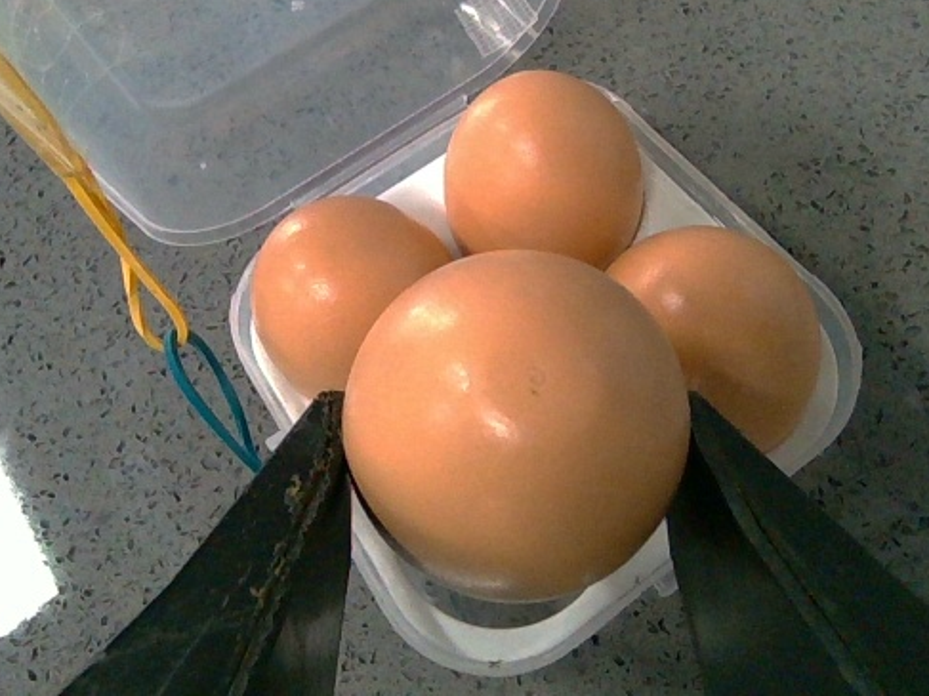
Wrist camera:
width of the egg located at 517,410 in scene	3.9 cm
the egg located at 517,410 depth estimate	7.9 cm
